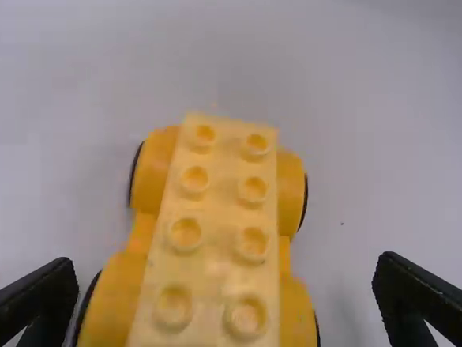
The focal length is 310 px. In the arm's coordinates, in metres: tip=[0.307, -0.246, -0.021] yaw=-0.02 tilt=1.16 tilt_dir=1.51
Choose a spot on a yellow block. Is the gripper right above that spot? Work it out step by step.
Yellow block: at (211, 289)
Spot straight below the gripper: (225, 272)
Gap right in the picture ≈ -0.005 m
Gap up in the picture ≈ -0.012 m
Picture right, in the arm's axes = (cos(yaw), sin(yaw)) = (cos(-0.02), sin(-0.02)) = (1.000, -0.020)
Picture up, in the arm's axes = (-sin(yaw), cos(yaw)) = (0.020, 1.000)
Move = gap right × picture right + gap up × picture up = -0.005 × (1.000, -0.020) + (-0.012) × (0.020, 1.000) = (-0.005, -0.012) m
New position = tip + move = (0.307, -0.246) + (-0.005, -0.012) = (0.302, -0.258) m
Distance to move = √((-0.005)² + (-0.012)²) = 0.013 m
Lined up (within 0.02 m)? 0.013 < 0.02, so yes
